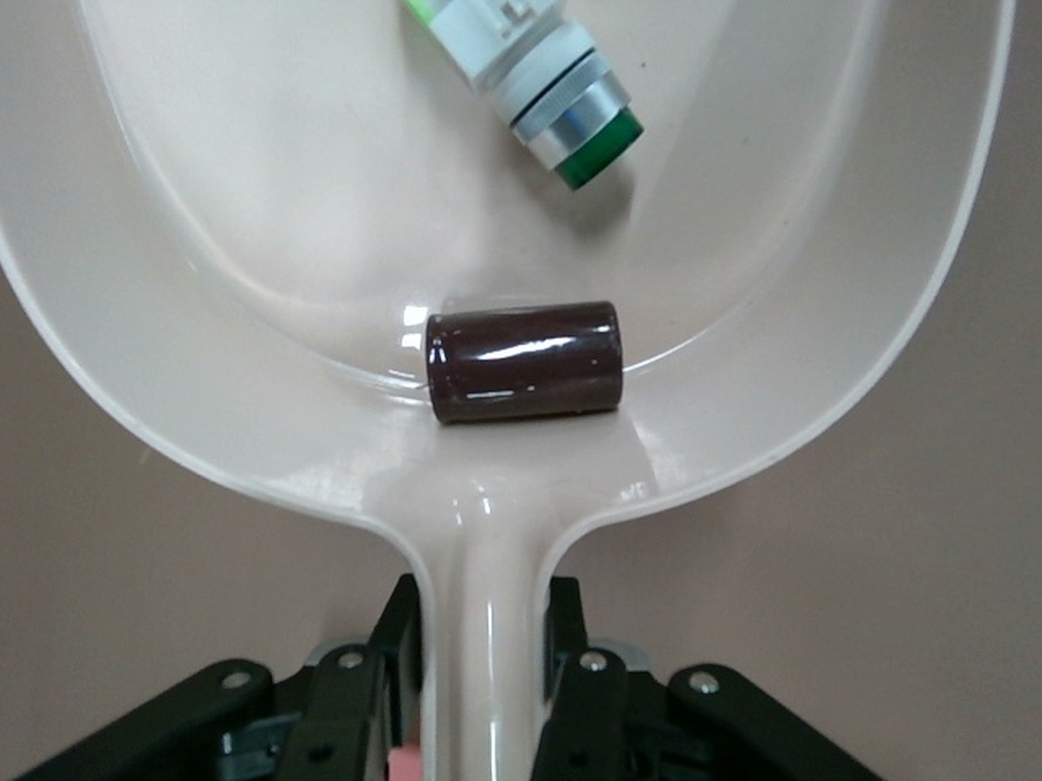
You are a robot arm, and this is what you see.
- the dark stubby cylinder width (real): 0.028m
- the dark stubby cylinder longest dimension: 0.049m
